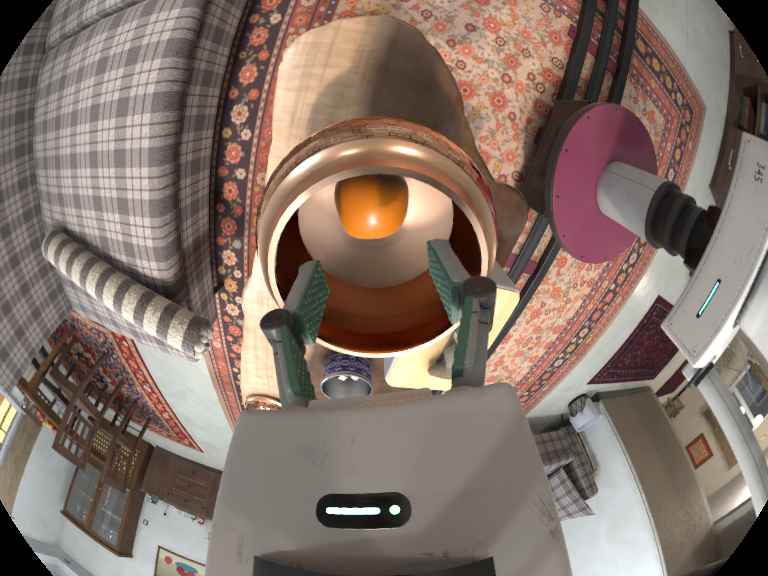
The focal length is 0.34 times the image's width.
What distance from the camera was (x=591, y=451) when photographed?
1.492 m

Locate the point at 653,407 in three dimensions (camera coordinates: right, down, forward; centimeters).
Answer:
(307.6, 136.4, 164.9)

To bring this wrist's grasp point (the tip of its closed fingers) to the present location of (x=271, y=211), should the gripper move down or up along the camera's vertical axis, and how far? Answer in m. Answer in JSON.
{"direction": "up", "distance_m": 0.036}

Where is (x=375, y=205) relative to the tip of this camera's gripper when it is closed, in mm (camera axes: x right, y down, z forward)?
(-2, -53, 33)

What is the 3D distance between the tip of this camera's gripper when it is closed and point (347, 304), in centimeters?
10.8

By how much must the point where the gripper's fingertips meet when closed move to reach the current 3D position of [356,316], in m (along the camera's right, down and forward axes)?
(-0.022, 0.036, 0.096)

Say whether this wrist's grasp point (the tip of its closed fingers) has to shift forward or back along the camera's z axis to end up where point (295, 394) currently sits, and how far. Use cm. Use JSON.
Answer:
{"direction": "back", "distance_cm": 7.3}

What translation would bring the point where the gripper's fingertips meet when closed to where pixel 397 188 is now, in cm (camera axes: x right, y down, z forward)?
(1.5, -7.0, 3.9)

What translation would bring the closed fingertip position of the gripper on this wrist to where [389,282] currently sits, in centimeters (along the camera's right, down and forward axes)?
(1.0, 0.2, 11.7)

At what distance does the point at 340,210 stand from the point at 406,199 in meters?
0.055

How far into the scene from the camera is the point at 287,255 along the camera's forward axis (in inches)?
8.78

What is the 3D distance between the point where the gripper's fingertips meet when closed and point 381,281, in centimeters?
11.7

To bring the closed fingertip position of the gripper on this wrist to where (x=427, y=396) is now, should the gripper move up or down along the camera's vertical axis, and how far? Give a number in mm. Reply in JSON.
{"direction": "down", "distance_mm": 36}

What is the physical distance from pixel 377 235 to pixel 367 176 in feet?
0.158

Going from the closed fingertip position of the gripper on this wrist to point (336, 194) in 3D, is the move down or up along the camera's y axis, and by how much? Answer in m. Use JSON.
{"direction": "up", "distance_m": 0.068}

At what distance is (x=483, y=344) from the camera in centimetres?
9.4

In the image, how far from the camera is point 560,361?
1.301 m

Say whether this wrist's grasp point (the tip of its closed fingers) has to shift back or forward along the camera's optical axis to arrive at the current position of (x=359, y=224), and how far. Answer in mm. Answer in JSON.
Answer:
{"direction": "forward", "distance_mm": 42}

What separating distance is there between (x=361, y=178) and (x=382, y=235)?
0.049m

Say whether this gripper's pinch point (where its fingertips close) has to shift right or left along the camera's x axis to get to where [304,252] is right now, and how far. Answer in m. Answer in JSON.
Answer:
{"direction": "left", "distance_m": 0.071}
